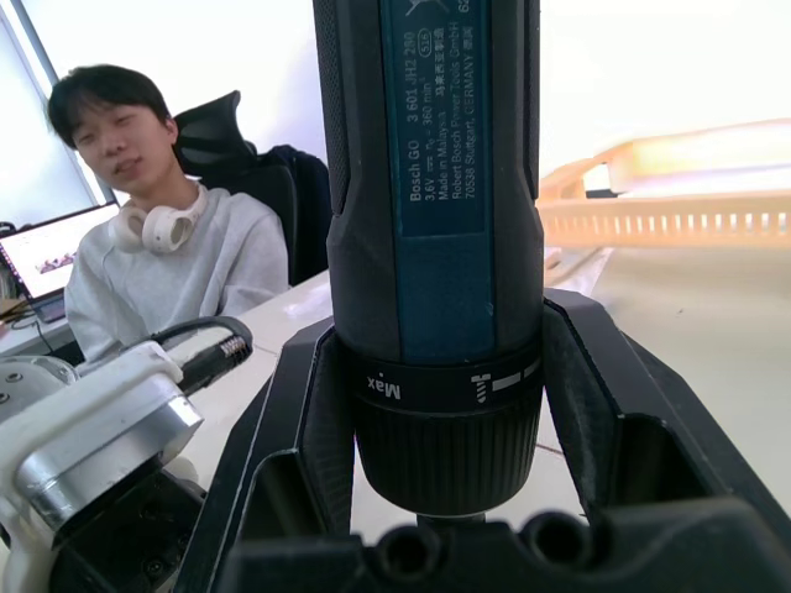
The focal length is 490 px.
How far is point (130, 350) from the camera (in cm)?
13.1
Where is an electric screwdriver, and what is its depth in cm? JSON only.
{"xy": [429, 80], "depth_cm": 6.5}
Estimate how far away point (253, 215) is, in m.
0.905
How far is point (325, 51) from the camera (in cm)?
6.8
